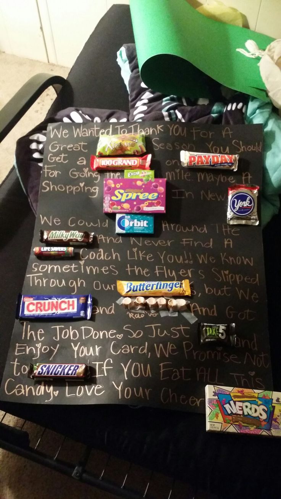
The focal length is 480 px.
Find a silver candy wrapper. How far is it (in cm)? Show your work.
Pixel: (242, 204)
Edge pixels: (241, 224), (243, 184)
Span in pixels = √((243 - 241)² + (224 - 184)²) = 40 px
Real span ≈ 9.9 cm
Distance = focal length × real span / span in pixels = 480 × 9.9 / 40 = 118.8 cm
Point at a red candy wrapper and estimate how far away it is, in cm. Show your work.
Pixel: (121, 163)
Edge pixels: (90, 163), (149, 163)
Span in pixels = 149 - 90 = 59 px
Real span ≈ 15.0 cm
Distance = focal length × real span / span in pixels = 480 × 15.0 / 59 = 122.0 cm
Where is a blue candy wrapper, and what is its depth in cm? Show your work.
Pixel: (54, 306)
Edge pixels: (17, 307), (91, 306)
Span in pixels = √((91 - 17)² + (307 - 306)²) = 74 px
Real span ≈ 16.9 cm
Distance = focal length × real span / span in pixels = 480 × 16.9 / 74 = 109.6 cm
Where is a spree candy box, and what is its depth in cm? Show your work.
Pixel: (134, 195)
Edge pixels: (103, 195), (165, 196)
Span in pixels = √((165 - 103)² + (196 - 195)²) = 62 px
Real span ≈ 15.2 cm
Distance = focal length × real span / span in pixels = 480 × 15.2 / 62 = 117.7 cm
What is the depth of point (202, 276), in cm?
112.4
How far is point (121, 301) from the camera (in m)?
1.095
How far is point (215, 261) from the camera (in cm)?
113.8
